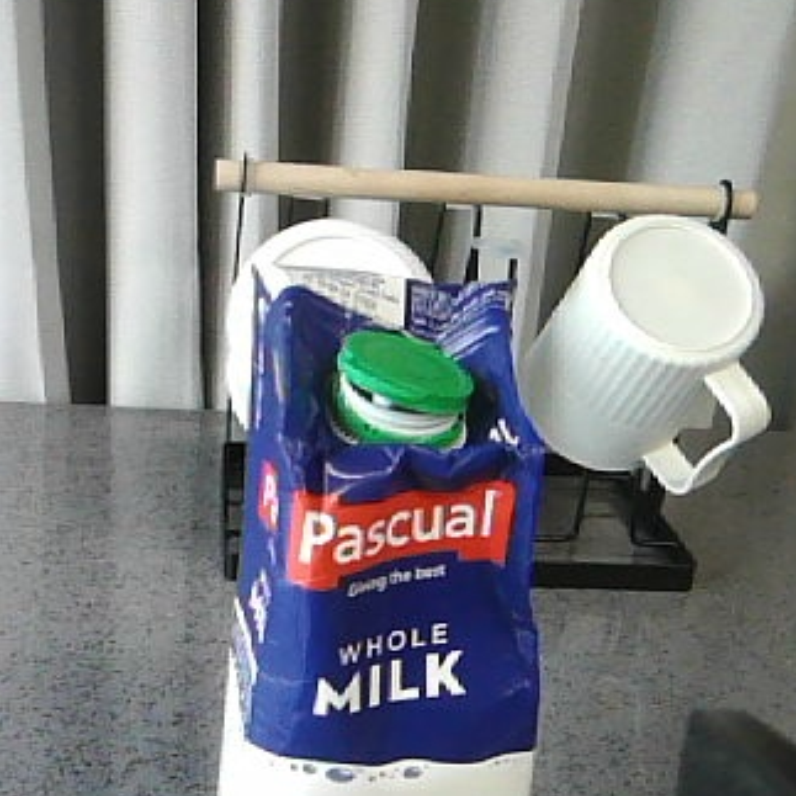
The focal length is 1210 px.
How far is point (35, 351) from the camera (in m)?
0.72
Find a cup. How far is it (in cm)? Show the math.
Location: (656, 321)
Edge pixels: (590, 467), (738, 252)
Size in pixels = √((738 − 590)² + (467 − 252)²) = 261 px
Actual size ≈ 11.6 cm
Depth = focal length × actual size / size in pixels = 1210 × 11.6 / 261 = 53.8 cm
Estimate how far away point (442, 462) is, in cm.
25.4
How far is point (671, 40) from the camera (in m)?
0.69
